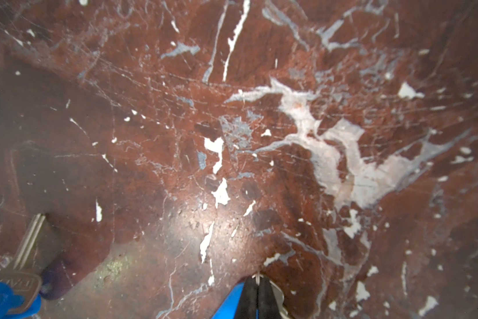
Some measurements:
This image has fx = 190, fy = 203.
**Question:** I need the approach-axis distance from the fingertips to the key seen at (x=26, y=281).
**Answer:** 13mm

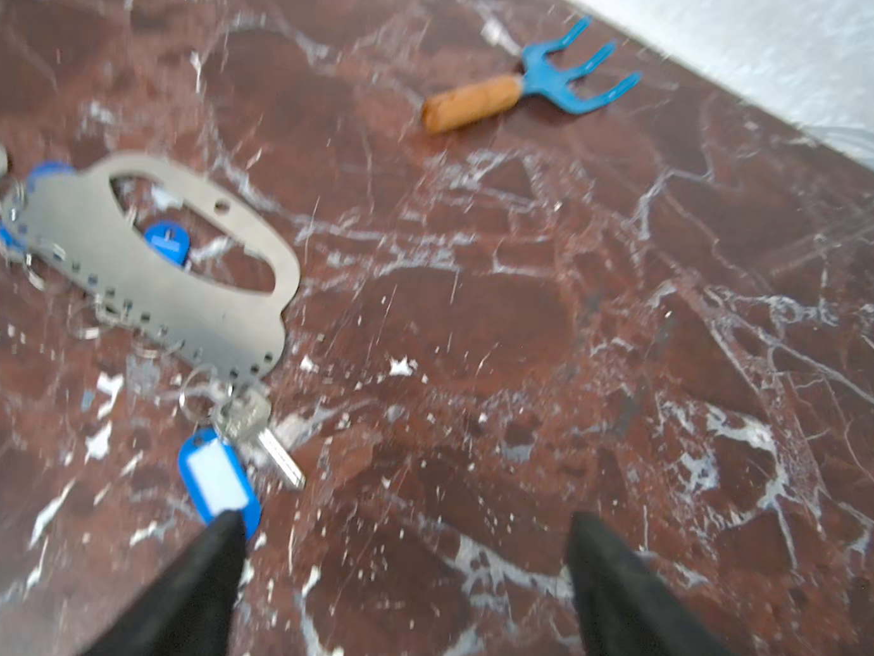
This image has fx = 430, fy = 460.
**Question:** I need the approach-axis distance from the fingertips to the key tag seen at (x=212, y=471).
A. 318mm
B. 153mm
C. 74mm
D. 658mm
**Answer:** C.

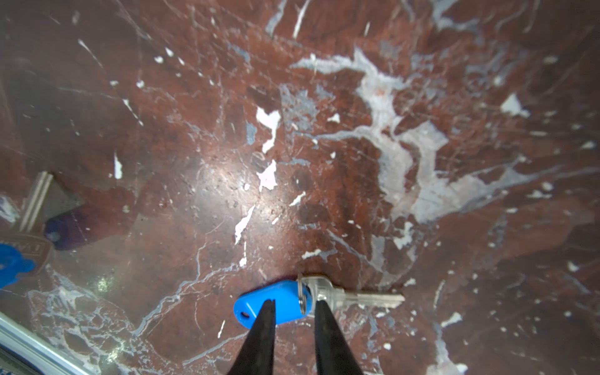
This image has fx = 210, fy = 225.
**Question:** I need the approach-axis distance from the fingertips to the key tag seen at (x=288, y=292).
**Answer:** 13mm

